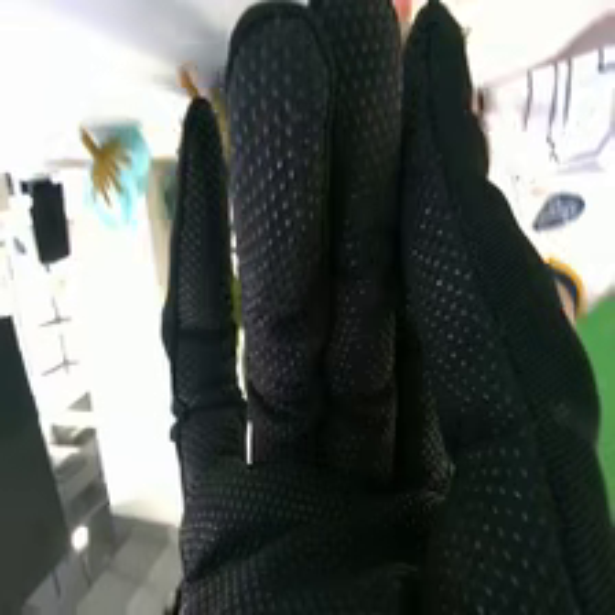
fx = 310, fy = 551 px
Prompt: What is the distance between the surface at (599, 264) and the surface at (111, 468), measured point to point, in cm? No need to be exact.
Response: 327 centimetres.

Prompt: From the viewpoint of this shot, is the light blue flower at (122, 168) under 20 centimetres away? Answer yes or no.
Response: Yes.

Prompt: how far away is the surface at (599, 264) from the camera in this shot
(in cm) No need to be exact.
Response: 64 centimetres.

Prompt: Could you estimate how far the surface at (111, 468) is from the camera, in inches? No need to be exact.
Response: 107 inches.

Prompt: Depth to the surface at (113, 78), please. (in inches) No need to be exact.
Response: 4 inches.

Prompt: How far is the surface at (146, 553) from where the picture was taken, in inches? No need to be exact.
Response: 99 inches.

